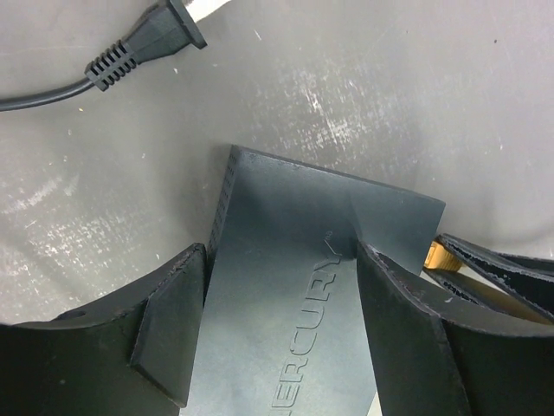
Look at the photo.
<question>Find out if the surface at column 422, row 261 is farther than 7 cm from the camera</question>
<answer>yep</answer>
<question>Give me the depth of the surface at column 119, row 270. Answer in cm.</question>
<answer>about 15.1 cm</answer>
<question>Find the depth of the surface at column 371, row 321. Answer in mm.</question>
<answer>about 122 mm</answer>
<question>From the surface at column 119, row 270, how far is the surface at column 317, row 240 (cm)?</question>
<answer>about 9.0 cm</answer>
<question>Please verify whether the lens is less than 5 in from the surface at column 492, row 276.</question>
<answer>nope</answer>
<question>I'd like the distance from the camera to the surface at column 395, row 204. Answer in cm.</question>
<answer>about 15.1 cm</answer>
